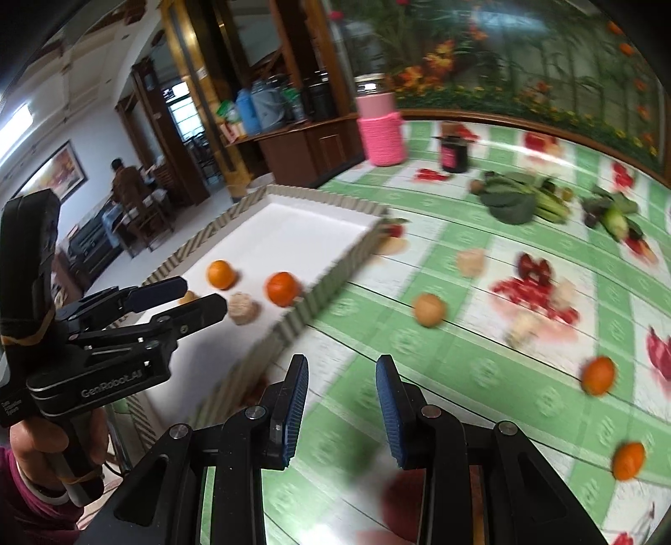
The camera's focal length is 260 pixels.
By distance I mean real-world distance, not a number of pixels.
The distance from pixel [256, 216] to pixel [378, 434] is 35.0 centimeters.
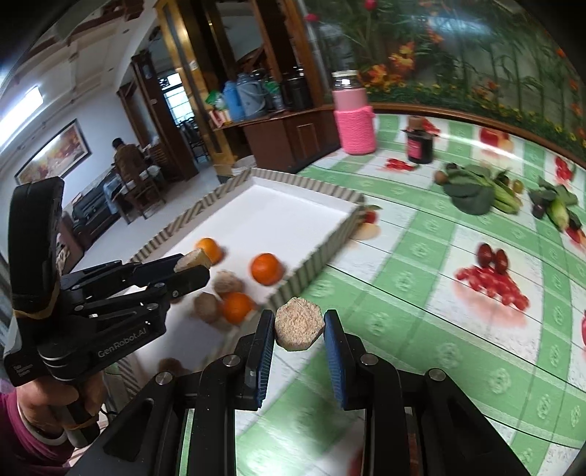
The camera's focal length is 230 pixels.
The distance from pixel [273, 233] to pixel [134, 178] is 311.3 centimeters.
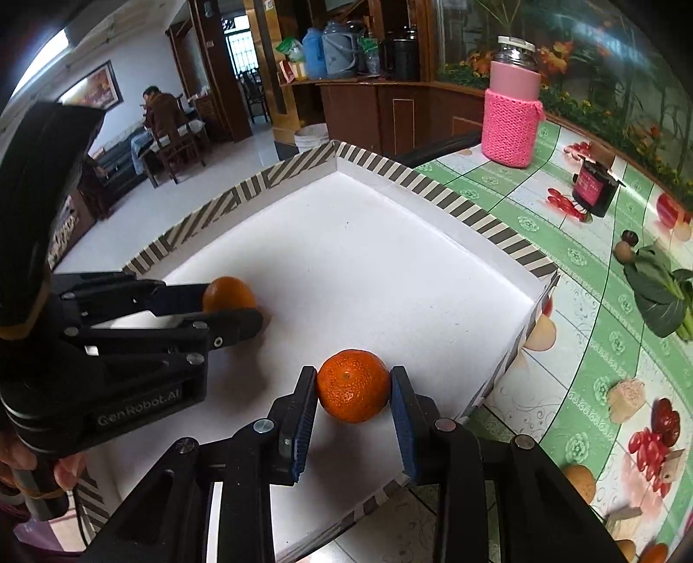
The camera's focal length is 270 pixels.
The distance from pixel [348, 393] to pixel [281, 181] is 19.1 centimeters.
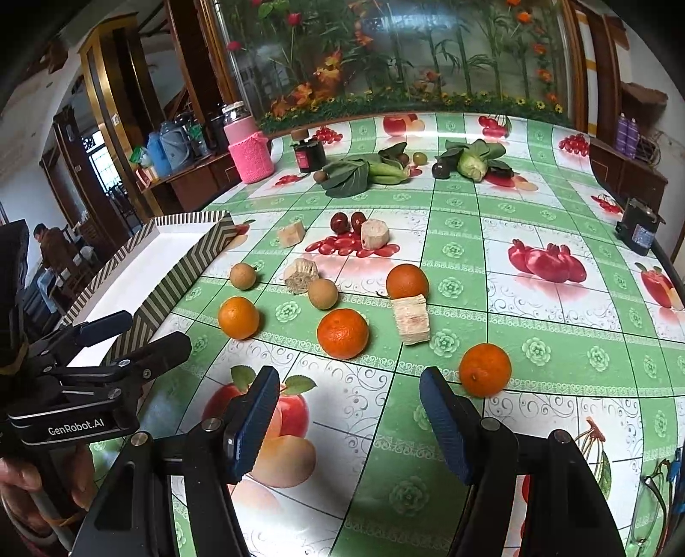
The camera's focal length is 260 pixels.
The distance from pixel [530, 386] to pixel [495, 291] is 8.3 centimeters.
